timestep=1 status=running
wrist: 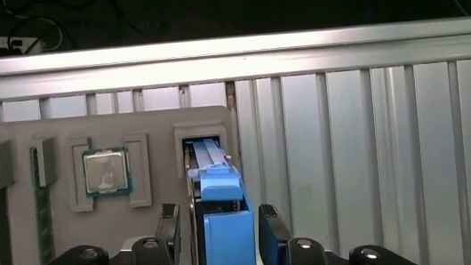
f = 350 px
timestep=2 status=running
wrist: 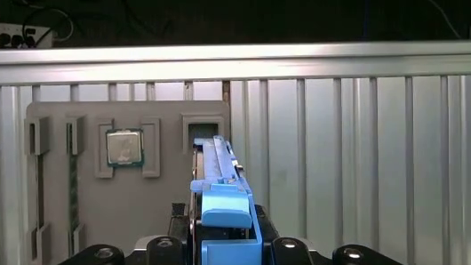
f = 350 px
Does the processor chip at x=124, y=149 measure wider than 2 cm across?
Yes
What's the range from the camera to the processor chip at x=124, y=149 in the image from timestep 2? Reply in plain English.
Maybe 34.8 cm.
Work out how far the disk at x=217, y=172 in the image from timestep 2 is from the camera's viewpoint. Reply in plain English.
Approximately 16.9 cm.
